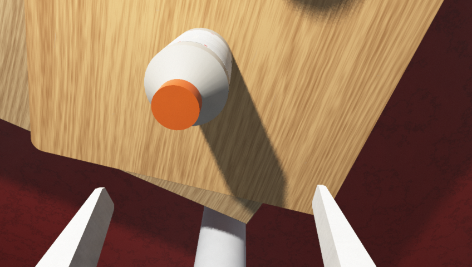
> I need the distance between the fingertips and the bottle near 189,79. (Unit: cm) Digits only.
10.1
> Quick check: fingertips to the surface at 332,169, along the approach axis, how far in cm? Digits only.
16.1
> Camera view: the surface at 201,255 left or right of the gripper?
left
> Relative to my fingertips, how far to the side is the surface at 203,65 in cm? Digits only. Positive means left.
1.3
